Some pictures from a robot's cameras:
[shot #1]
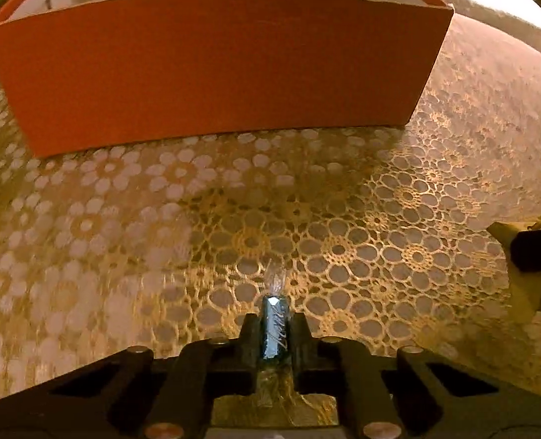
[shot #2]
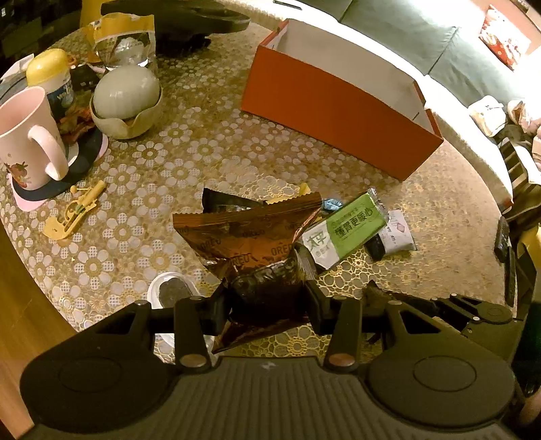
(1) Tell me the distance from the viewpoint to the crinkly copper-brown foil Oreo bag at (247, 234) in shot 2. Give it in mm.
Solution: 133mm
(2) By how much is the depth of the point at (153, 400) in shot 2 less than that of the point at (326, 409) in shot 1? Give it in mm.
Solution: 114mm
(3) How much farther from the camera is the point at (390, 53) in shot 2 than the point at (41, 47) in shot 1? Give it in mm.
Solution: 942mm
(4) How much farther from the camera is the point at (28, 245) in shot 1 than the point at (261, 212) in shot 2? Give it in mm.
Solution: 58mm
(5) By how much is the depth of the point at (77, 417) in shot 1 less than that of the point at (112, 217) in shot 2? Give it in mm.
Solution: 167mm
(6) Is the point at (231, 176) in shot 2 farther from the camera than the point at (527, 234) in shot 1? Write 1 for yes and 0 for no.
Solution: 1
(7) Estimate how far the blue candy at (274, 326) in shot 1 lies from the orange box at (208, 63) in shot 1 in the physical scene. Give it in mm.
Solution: 147mm
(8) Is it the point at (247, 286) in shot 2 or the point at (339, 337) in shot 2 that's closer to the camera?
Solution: the point at (339, 337) in shot 2
